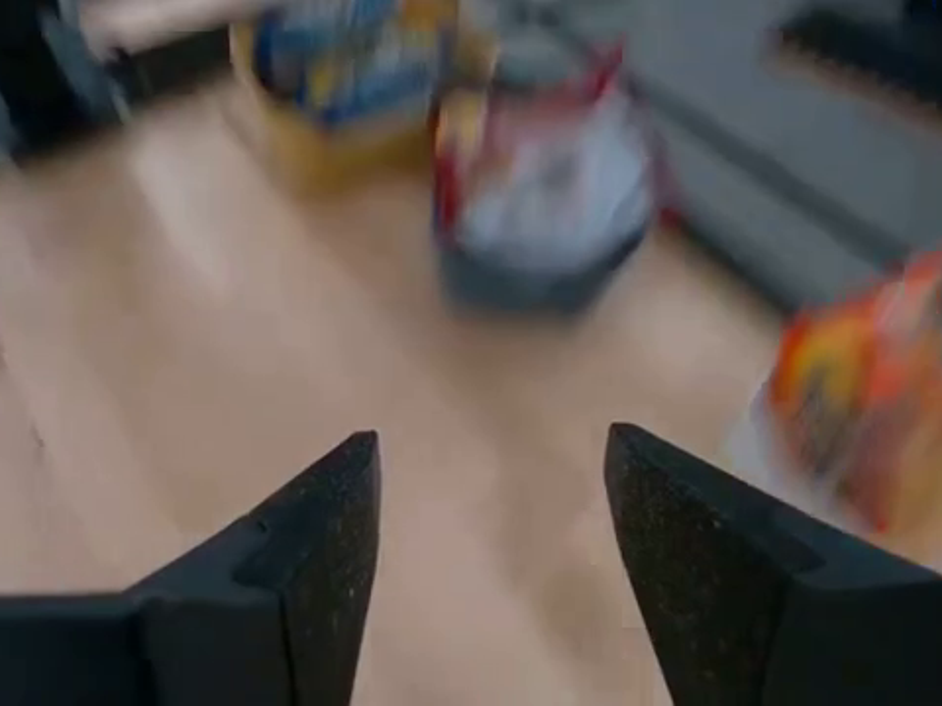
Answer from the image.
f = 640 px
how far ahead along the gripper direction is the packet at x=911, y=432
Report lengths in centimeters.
About 19.5 cm.

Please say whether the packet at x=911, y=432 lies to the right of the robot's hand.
Yes

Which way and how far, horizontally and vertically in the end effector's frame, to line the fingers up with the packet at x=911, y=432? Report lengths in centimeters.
23.4 cm right / 9.8 cm down.

